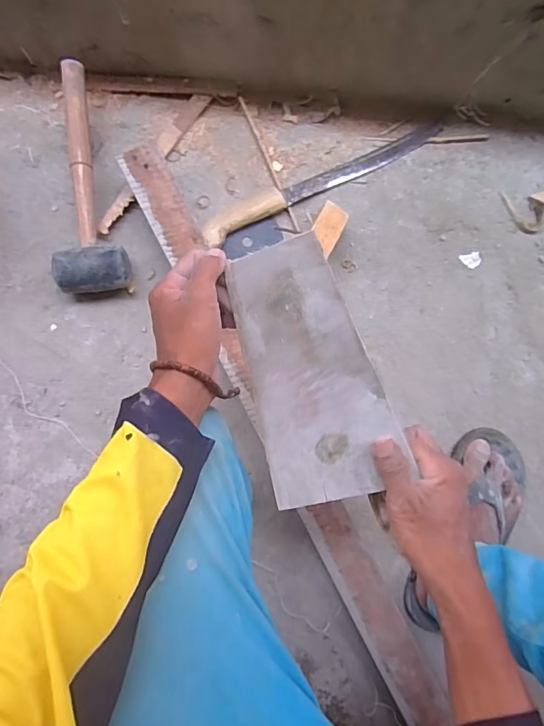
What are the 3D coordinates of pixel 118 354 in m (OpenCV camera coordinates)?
(-0.214, -0.012, 0.653)

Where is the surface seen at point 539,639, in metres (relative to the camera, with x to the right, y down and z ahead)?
(0.250, 0.258, 0.438)

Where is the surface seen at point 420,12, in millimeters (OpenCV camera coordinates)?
(179, -422, 564)

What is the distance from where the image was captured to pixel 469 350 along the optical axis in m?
0.70

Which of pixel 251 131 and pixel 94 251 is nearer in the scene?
pixel 94 251

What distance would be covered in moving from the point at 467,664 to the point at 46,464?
1.760 ft

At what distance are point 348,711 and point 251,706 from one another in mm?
382

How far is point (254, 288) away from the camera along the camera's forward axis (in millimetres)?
383

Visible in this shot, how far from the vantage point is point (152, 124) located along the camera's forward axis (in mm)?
686

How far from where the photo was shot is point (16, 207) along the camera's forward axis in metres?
0.65

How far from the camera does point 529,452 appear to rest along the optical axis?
0.68m

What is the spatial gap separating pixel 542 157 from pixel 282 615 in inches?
31.00

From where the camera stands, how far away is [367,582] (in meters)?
0.59

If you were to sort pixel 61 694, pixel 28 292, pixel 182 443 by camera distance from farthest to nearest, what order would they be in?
1. pixel 28 292
2. pixel 182 443
3. pixel 61 694

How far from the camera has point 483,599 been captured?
329 millimetres

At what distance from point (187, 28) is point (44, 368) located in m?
0.49

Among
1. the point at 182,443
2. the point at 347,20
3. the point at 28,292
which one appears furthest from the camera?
the point at 28,292

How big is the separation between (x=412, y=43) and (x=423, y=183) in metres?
0.18

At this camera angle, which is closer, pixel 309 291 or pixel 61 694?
pixel 61 694

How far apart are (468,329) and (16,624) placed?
25.38 inches

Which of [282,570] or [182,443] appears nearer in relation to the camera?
[182,443]

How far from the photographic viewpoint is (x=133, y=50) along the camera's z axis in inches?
25.33

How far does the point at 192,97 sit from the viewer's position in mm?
698
